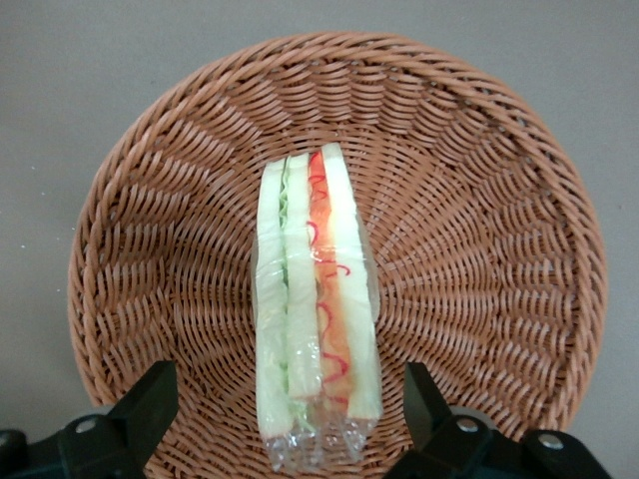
Depth-wise, how much farther is point (x=130, y=356) than the sandwich at (x=314, y=289) in m? Answer: about 0.069m
What depth does the camera see point (x=123, y=183) at in m? Answer: about 0.201m
Point (x=508, y=268) — depth in m? Answer: about 0.245m
I want to know how far point (x=509, y=241) is from the camera. Report lengths in m. Answer: about 0.239m
Please report the distance between the lens and point (x=353, y=99). Report lengths in m. Answer: about 0.221m
